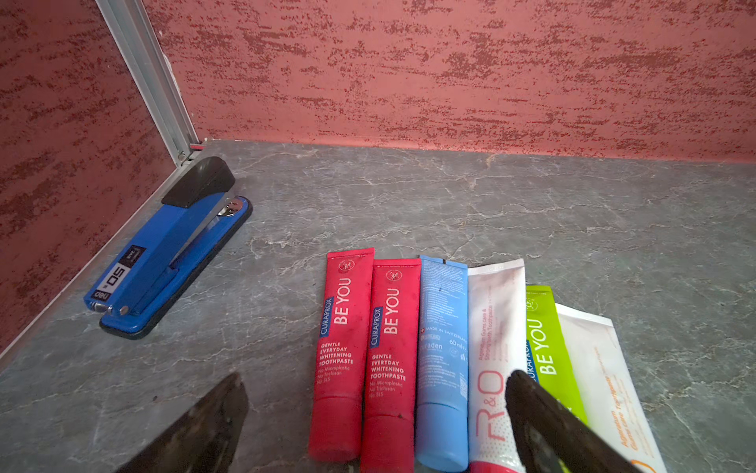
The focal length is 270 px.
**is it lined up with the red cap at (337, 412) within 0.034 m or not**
No

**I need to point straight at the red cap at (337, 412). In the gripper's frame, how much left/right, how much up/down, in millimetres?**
Move the gripper 21 mm left and 58 mm down.

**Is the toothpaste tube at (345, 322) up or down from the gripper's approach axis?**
It's down.

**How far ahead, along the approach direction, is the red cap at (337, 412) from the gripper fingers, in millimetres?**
25 mm forward.

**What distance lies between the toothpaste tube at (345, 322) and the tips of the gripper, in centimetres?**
Distance is 9.8 cm.

